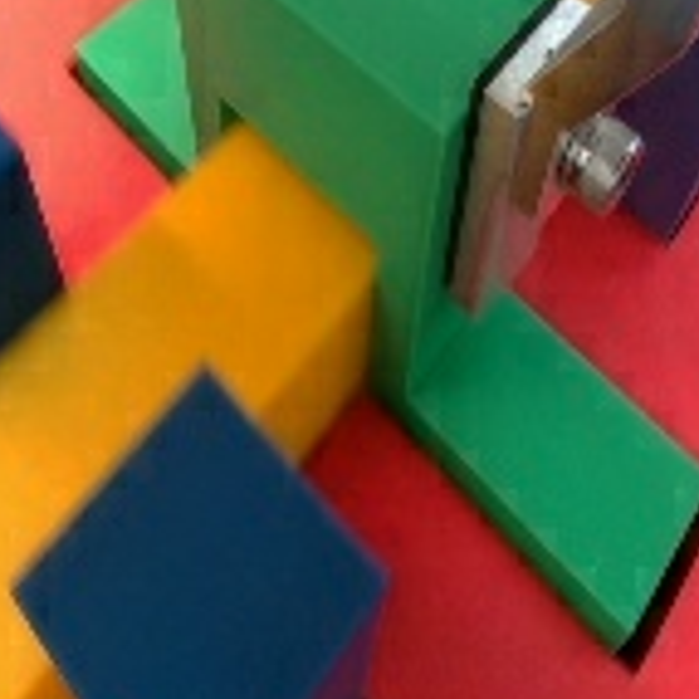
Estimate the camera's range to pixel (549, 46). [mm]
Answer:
Approx. 108mm.
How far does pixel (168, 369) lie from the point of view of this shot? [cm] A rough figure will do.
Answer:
Approx. 12cm.
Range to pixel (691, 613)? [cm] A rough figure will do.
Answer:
Approx. 14cm.
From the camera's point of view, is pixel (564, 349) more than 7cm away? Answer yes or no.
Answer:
Yes.
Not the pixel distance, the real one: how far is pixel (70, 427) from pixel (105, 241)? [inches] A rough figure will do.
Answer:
Approx. 2in.
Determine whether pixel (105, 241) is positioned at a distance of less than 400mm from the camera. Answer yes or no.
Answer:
Yes.
